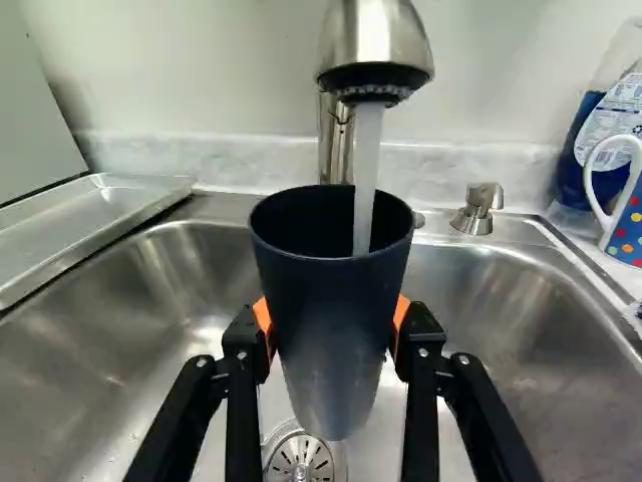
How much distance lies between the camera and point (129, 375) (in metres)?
0.32

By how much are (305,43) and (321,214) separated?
1.094ft

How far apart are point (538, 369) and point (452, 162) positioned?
295mm

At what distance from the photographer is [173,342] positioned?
15.04 inches

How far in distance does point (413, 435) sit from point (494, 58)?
17.45 inches

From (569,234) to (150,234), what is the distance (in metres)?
0.58

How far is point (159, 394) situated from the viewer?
341 mm

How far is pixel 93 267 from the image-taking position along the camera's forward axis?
0.28m

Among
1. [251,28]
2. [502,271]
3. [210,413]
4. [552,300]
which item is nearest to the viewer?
[210,413]

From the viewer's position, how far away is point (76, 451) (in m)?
0.26

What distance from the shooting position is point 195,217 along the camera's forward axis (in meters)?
0.37

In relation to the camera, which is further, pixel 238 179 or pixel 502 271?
pixel 238 179

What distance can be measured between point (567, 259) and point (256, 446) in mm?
363

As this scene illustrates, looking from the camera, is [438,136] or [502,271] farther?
[438,136]

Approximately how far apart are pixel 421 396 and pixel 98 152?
66.6cm

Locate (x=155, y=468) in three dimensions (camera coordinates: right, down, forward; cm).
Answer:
(-5.8, 7.3, 7.8)

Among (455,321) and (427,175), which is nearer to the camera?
(455,321)

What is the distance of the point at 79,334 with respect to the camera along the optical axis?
267mm

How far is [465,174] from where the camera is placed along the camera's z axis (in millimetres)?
377

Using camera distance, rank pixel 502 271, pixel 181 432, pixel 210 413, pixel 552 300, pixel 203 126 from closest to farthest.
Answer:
pixel 181 432 → pixel 210 413 → pixel 552 300 → pixel 502 271 → pixel 203 126

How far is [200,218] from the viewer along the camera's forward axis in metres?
0.36

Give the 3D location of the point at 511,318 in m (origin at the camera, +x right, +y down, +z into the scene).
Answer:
(0.223, 0.083, 0.293)

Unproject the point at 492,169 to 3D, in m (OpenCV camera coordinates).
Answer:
(0.251, -0.127, 0.368)
